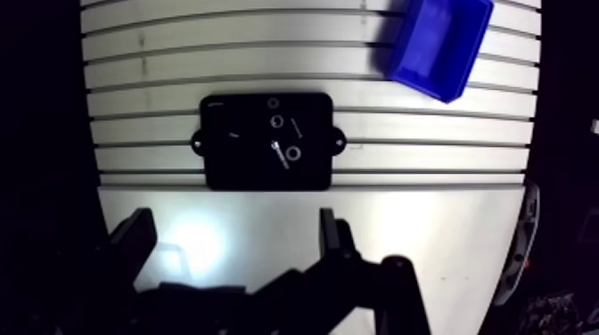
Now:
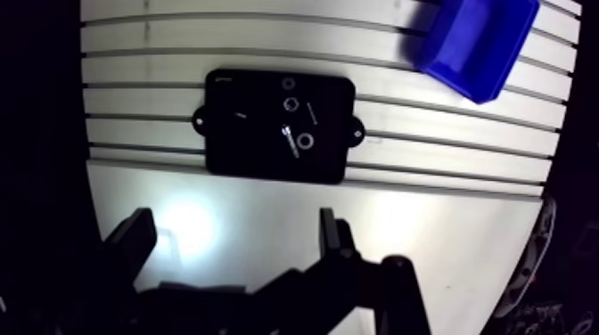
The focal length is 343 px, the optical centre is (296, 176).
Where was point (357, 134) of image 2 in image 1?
[339, 142]
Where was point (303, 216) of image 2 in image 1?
[300, 221]
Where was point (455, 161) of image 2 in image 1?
[433, 159]
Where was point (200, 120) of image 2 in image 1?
[198, 143]
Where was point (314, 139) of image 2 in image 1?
[300, 151]
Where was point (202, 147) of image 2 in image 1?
[202, 167]
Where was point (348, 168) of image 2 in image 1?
[334, 175]
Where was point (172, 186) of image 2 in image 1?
[177, 204]
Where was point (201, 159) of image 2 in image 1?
[202, 178]
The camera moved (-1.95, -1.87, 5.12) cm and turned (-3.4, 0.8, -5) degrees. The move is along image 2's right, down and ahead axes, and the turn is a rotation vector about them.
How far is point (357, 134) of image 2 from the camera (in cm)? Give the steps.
Same point in image 1: (339, 142)
Lens distortion: small
With the camera's turn undone = (339, 142) rotated by (3.4, -0.8, 5) degrees = (338, 125)
Parallax in x = 338 - 357 = -19 px
Pixels from centre = 338 - 296 = 42 px
Depth = (focal length * move right - pixels from centre * move ahead) / parallax = (343 * (-1.95) - 42 * 5.12) / (-19) = (-668.85 - 215.04) / (-19) = -883.89 / (-19) = 46.5 cm
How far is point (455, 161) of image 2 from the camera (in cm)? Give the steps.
Same point in image 1: (433, 159)
Lens distortion: too large to triangulate
Estimated depth ~ 48.4 cm
